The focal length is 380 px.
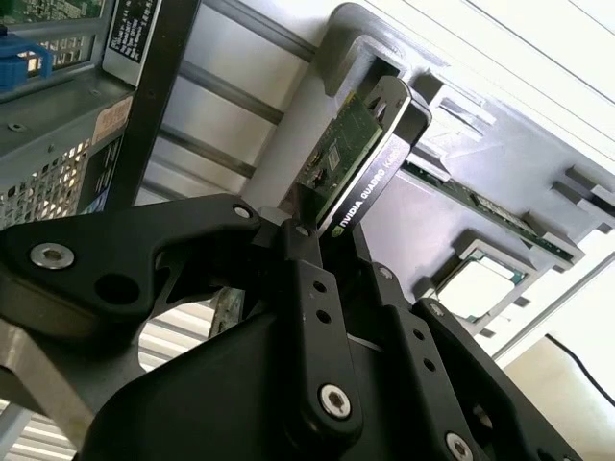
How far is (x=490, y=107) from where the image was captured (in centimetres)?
21.2

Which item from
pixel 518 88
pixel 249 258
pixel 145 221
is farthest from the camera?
pixel 518 88

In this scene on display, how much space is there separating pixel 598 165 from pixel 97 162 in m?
0.287

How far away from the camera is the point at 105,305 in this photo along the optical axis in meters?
0.062

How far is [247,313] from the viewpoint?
4.15 inches

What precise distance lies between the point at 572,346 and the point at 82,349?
1.237ft

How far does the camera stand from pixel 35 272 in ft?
0.200

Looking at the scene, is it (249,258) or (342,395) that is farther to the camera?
(249,258)

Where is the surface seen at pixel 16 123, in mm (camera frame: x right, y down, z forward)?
(-93, -34, 121)

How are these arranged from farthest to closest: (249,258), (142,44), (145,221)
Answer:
1. (142,44)
2. (249,258)
3. (145,221)

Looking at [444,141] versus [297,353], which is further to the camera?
[444,141]

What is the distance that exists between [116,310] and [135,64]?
0.549 feet

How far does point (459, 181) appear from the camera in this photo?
23.4cm

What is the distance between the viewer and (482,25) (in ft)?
0.645

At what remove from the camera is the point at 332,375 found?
0.067 meters

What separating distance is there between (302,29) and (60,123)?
12.5 cm

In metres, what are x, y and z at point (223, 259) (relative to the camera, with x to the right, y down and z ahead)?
(-0.023, 0.008, 0.105)

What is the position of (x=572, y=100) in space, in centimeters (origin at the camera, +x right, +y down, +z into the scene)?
(15.3, -7.4, 21.6)

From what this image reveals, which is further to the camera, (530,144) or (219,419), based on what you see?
(530,144)

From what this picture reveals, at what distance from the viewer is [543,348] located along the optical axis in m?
1.545

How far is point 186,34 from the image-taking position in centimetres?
18.4

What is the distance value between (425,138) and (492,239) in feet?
0.296

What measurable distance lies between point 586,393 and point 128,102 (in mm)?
2188
